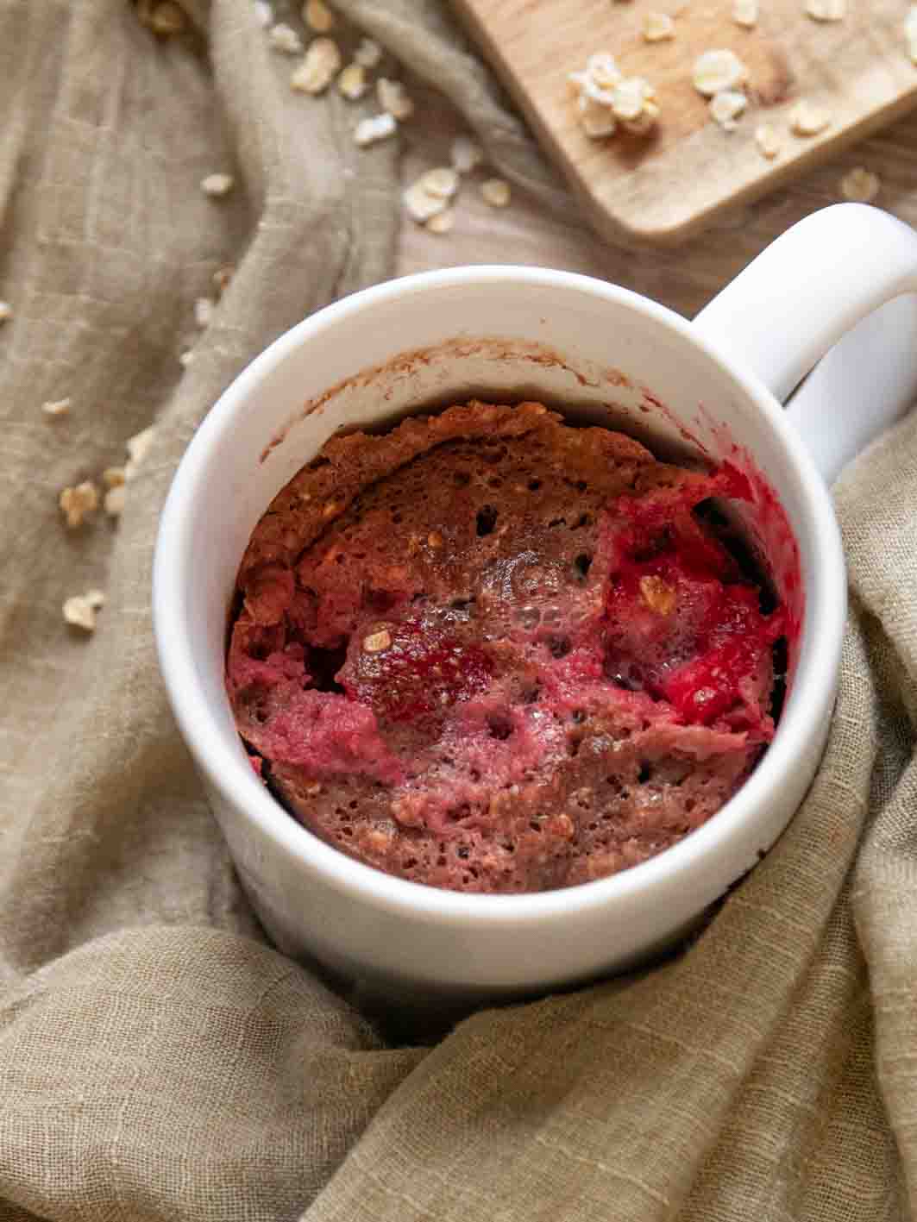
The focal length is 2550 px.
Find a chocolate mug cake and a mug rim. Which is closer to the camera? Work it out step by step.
Chocolate mug cake: pixel (500, 651), depth: about 33.4 cm
Mug rim: pixel (427, 894), depth: about 30.2 cm
Depths: 30.2 < 33.4
Closer to the camera: mug rim
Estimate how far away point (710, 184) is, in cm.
42.6
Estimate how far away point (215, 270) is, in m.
0.441
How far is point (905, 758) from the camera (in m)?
0.360
